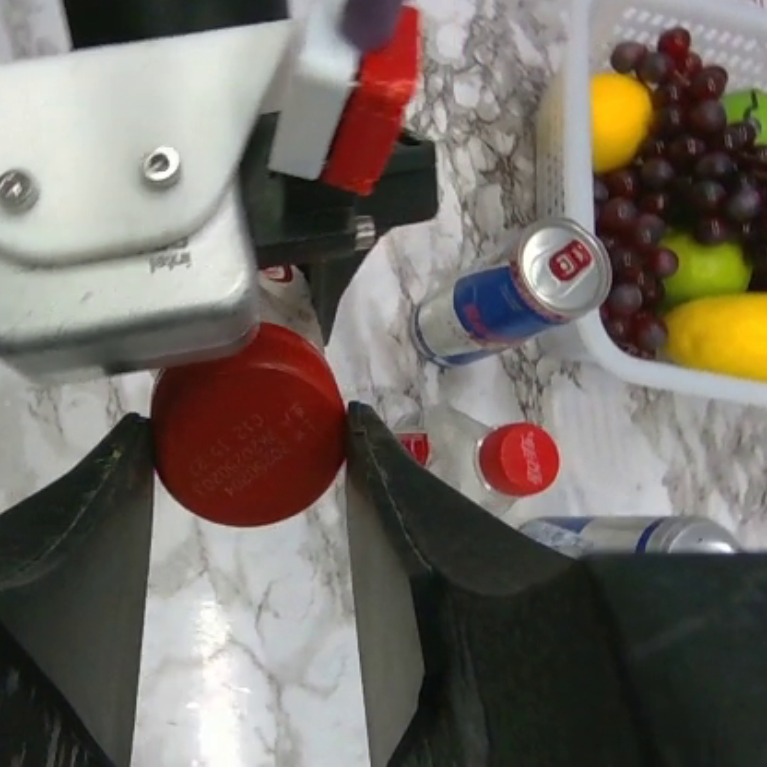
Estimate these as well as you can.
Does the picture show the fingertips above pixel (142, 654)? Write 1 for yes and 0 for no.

1

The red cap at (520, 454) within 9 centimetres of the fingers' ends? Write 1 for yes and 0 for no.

0

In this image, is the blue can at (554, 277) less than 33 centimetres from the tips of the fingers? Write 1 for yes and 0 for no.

1

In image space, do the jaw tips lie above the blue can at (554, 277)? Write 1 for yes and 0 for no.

0

